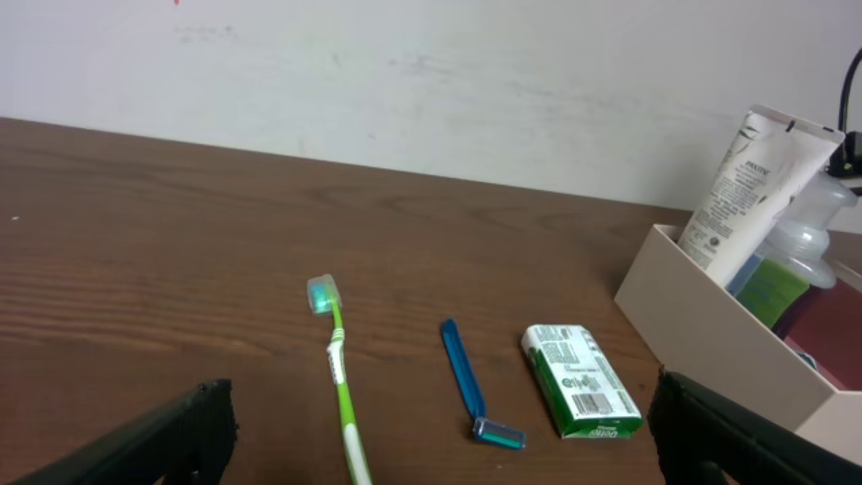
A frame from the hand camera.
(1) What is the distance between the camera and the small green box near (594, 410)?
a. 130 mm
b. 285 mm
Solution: b.
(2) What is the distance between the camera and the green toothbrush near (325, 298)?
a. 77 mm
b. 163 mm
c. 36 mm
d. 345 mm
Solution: d.
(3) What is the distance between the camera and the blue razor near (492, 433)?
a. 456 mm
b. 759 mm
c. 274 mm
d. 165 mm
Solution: c.
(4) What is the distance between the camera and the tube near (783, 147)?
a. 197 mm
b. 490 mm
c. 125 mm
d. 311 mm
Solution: d.
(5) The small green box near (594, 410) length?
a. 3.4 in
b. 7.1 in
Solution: a.
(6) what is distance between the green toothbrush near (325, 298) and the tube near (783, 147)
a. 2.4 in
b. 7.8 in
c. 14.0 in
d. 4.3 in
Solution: c.
